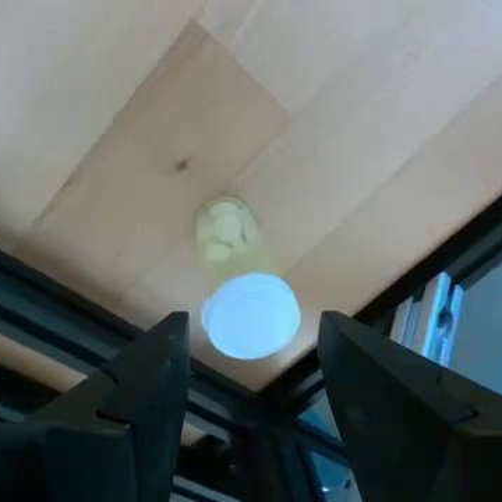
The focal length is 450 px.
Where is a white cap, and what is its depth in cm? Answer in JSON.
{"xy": [250, 311], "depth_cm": 12.5}
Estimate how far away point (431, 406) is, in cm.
6.1
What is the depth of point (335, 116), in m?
0.160
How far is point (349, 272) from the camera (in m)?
0.200
